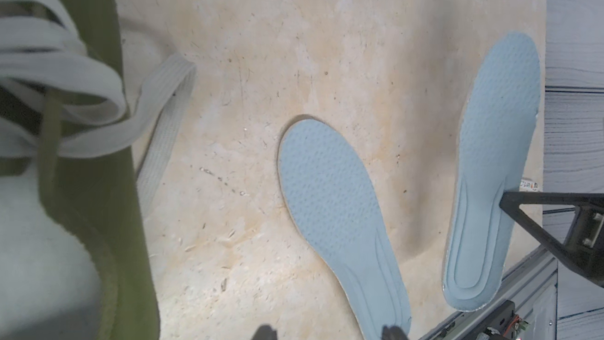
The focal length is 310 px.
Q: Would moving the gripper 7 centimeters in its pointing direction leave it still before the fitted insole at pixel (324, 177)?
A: yep
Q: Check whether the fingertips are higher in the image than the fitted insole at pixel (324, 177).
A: nope
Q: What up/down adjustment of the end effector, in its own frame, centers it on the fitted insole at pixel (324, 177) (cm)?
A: down by 4.2 centimeters
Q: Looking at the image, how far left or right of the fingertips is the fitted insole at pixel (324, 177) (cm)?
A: right by 0.4 centimeters
